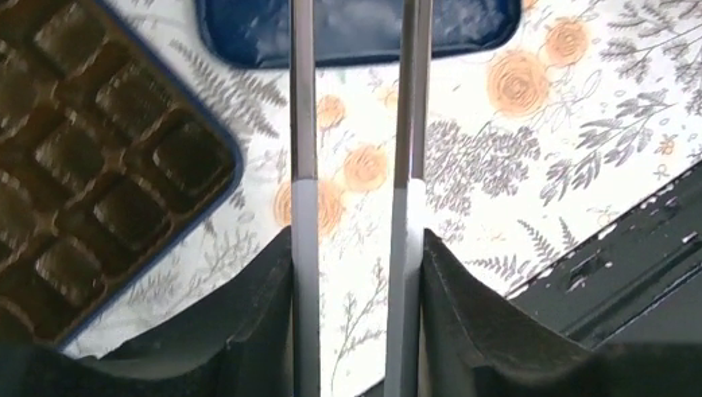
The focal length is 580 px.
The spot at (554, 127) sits 35.5 cm from the camera.
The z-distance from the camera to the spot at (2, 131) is 27.5 cm.
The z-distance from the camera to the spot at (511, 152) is 35.3 cm.
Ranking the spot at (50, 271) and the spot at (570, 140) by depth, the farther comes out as the spot at (570, 140).
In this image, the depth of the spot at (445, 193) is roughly 35.0 cm.
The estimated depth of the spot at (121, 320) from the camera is 33.3 cm.
